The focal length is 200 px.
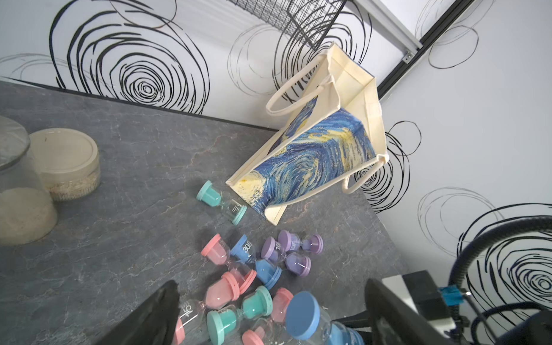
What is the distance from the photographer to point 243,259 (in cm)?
37.6

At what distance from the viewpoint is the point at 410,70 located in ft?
2.40

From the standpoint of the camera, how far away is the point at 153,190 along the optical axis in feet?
1.26

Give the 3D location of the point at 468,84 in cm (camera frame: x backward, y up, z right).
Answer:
(-60.9, 24.5, 57.2)

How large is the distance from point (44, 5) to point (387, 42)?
838 millimetres

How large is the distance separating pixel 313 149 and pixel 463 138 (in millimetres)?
536

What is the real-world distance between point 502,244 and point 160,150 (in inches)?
35.53

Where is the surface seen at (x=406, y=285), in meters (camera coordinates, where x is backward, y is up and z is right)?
(-0.202, -0.106, 0.130)

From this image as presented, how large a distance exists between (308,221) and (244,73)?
0.43 metres

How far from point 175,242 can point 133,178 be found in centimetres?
14.4

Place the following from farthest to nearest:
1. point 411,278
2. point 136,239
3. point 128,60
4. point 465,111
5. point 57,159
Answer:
point 465,111 > point 128,60 > point 136,239 > point 57,159 > point 411,278

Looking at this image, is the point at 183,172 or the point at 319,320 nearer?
the point at 319,320

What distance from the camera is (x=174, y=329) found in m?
0.09

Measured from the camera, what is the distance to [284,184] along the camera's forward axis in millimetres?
465

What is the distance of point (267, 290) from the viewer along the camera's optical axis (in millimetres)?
348

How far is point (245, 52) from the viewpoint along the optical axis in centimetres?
53.1

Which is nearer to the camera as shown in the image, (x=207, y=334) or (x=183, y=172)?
(x=207, y=334)

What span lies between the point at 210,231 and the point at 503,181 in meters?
0.76

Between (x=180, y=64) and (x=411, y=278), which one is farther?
(x=180, y=64)

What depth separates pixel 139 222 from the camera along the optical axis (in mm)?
340

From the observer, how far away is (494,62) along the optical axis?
56.7cm

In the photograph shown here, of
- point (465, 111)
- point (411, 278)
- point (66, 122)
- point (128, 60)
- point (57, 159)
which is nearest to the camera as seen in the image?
point (411, 278)

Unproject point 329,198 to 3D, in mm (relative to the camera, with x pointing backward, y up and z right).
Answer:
(-669, -81, 178)
